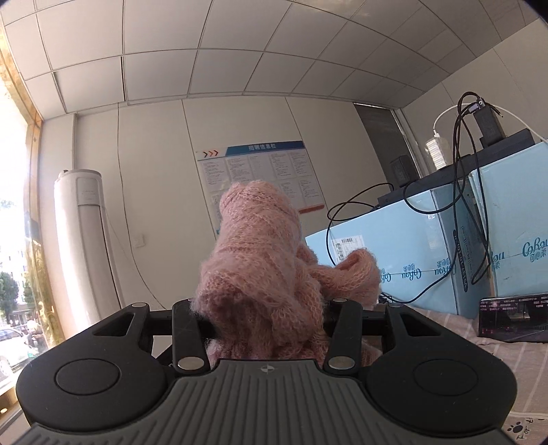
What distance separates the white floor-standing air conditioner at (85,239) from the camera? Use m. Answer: 1.22 m.
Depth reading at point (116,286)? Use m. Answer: 1.34 m.
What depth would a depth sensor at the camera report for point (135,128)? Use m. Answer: 1.99 m.
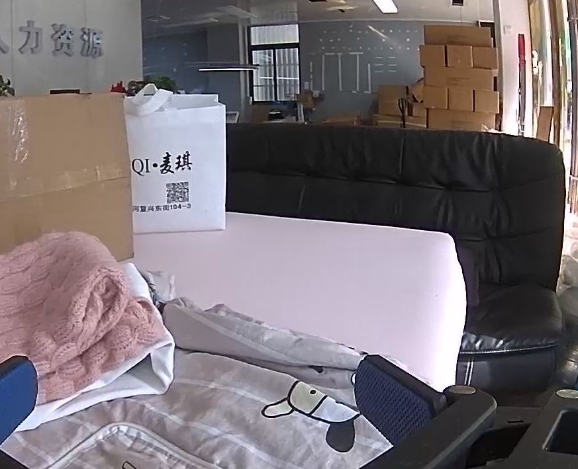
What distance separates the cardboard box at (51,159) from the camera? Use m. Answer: 0.64 m.
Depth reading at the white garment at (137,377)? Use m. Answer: 0.39 m.
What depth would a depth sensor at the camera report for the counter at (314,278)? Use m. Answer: 0.71 m.
